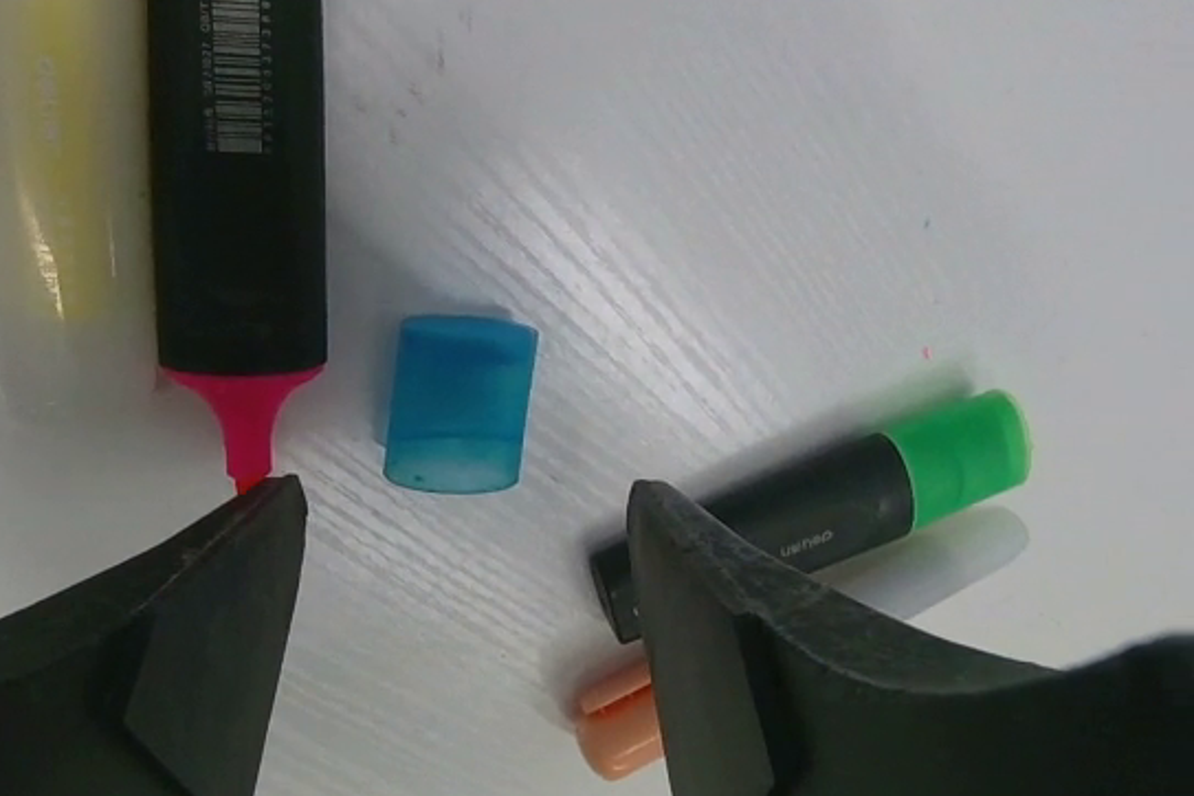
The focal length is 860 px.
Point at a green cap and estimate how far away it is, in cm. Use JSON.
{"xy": [964, 449], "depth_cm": 19.3}
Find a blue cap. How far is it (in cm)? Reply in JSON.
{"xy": [460, 399], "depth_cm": 15.6}
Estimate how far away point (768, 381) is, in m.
0.186
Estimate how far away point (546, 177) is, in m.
0.156
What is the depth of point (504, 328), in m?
0.158
